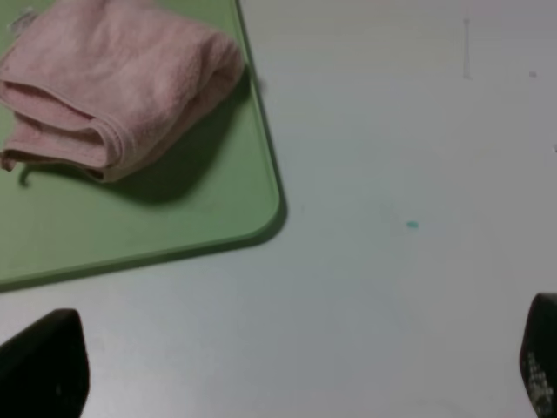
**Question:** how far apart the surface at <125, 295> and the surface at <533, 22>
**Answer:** It comes to 45.5 cm.

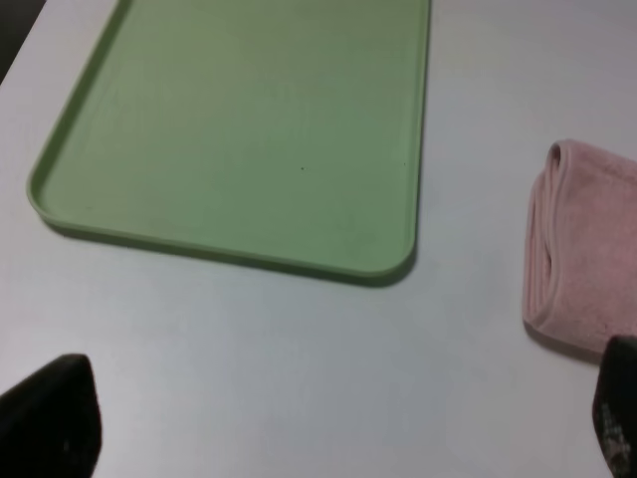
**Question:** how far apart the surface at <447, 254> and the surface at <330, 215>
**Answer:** It comes to 8.6 cm.

